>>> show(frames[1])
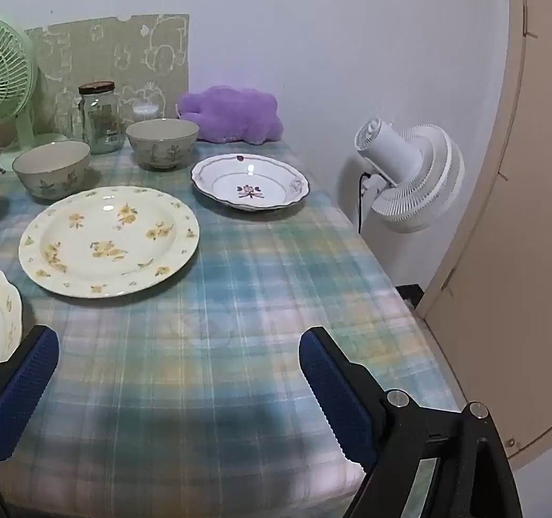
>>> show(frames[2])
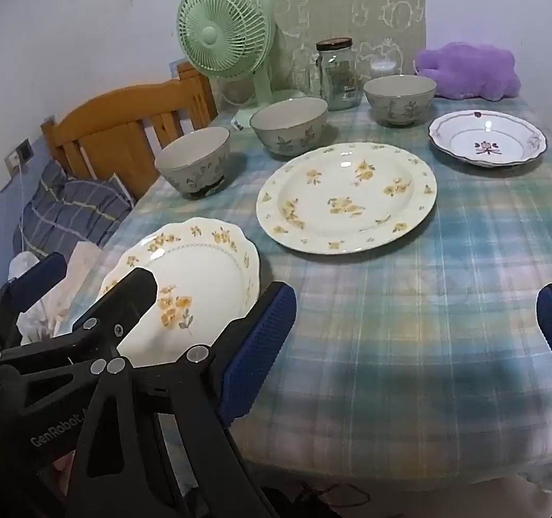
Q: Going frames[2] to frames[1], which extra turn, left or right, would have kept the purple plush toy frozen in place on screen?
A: left
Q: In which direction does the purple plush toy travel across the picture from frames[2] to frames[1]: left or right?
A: left
